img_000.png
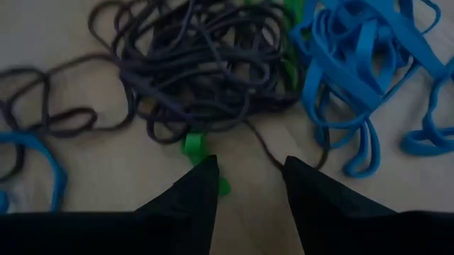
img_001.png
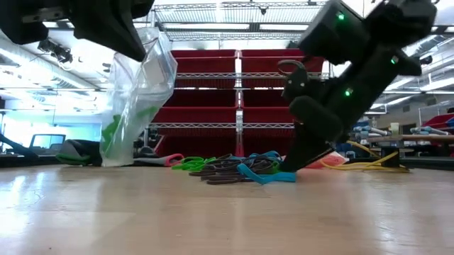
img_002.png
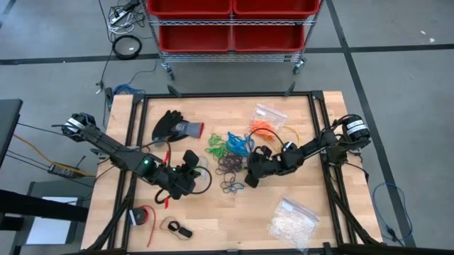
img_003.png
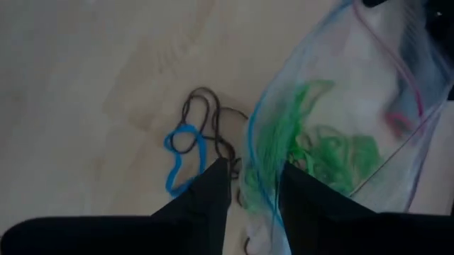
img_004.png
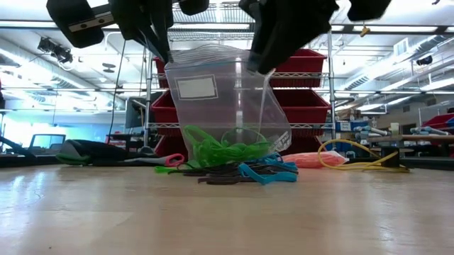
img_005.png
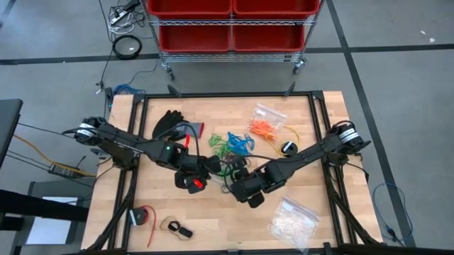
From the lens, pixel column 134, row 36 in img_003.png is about 202 millimetres away.
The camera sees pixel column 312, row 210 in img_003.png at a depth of 65 millimetres.
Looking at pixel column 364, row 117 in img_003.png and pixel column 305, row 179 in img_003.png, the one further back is pixel column 364, row 117 in img_003.png.
